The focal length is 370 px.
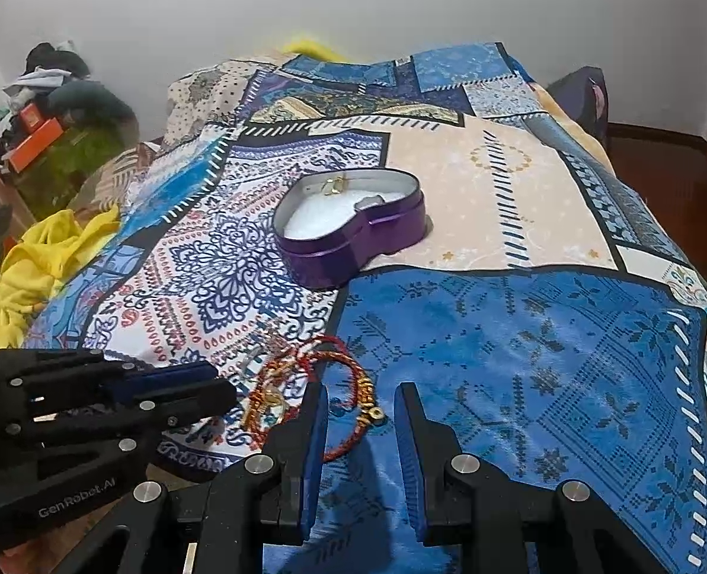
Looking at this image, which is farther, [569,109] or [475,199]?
[569,109]

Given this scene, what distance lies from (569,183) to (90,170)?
1.797 metres

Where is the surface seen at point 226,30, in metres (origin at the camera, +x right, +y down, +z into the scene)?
(-0.519, -1.064, 1.170)

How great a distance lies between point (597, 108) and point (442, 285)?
1373mm

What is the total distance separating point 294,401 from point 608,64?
5.867 feet

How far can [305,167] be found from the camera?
0.320 m

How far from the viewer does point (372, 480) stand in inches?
5.12

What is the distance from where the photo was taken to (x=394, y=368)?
16.8 cm

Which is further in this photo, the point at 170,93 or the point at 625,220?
the point at 170,93

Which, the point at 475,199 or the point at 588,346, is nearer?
the point at 588,346

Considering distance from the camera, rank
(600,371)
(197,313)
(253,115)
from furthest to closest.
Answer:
(253,115)
(197,313)
(600,371)

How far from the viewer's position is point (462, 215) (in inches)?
9.54

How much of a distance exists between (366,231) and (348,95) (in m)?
0.270

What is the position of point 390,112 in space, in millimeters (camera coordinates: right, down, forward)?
(38, -185, 356)

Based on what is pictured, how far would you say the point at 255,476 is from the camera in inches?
2.77

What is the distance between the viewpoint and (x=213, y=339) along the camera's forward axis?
0.672 feet

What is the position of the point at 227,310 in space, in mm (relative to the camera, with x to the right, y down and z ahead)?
(-79, 14, 220)

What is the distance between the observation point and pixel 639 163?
1.191m

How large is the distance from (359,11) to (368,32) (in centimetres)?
9.8

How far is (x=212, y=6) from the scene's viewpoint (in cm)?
108.1

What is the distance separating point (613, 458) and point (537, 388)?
0.153 feet

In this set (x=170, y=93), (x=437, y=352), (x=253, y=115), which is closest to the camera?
(x=437, y=352)

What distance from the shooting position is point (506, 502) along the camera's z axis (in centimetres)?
6.2
